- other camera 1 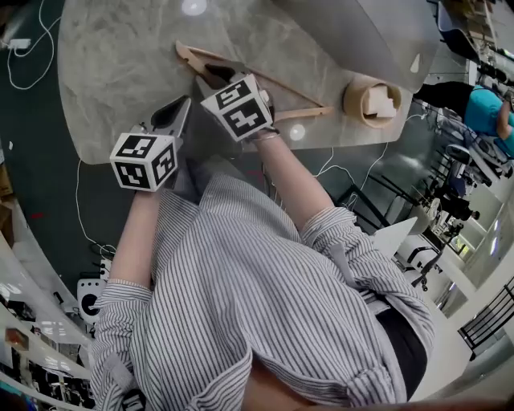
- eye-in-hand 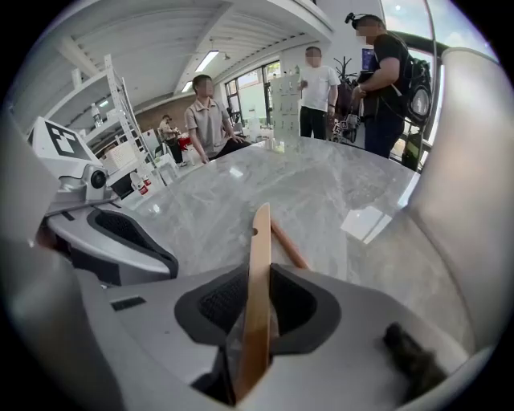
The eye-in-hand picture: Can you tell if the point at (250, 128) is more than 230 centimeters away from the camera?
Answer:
yes
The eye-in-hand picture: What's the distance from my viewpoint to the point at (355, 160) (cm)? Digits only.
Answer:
25.8
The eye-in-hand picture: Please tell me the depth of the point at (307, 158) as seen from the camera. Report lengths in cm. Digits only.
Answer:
27.6
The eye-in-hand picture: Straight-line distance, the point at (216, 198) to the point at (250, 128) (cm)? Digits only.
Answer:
470.8
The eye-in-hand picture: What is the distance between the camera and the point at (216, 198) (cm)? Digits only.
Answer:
20.6
